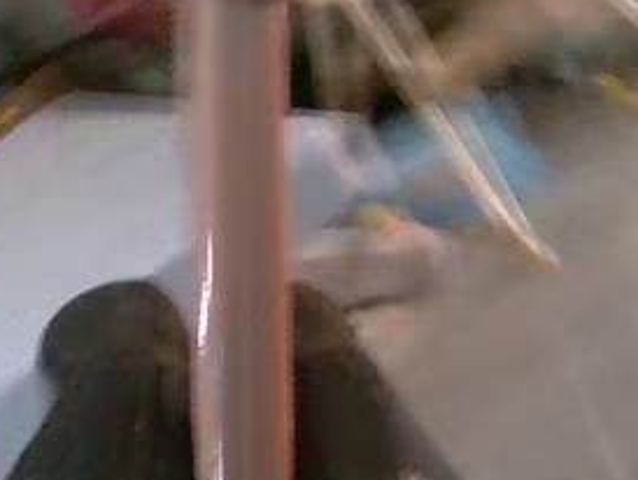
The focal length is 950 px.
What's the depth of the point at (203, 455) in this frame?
About 6 centimeters

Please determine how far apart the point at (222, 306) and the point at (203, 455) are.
About 1 centimeter

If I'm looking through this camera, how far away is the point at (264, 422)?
About 6 centimeters

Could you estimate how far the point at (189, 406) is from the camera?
About 7 centimeters

